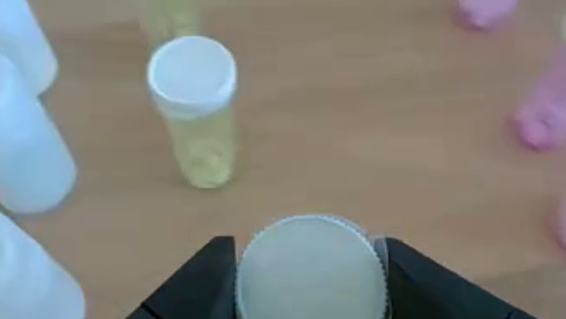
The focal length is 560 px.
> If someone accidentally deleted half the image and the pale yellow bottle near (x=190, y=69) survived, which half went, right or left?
right
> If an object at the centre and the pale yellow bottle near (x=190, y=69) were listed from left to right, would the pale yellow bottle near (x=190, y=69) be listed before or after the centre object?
before
